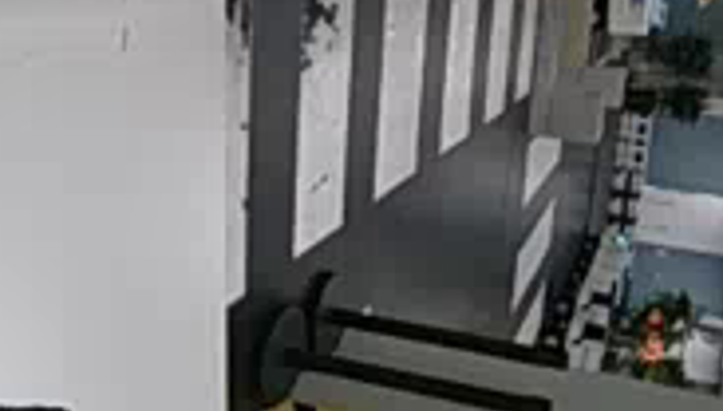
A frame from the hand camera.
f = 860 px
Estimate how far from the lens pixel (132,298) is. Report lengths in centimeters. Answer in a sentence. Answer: From where the picture was taken, pixel (132,298) is about 67 centimetres away.
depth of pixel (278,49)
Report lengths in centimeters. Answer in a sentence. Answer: Pixel (278,49) is at a depth of 249 centimetres.
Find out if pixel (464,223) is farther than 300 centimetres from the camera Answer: Yep
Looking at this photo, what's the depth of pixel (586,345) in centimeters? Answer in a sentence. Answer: Pixel (586,345) is at a depth of 985 centimetres.
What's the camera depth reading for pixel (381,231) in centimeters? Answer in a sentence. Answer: The z-distance from the camera to pixel (381,231) is 366 centimetres.
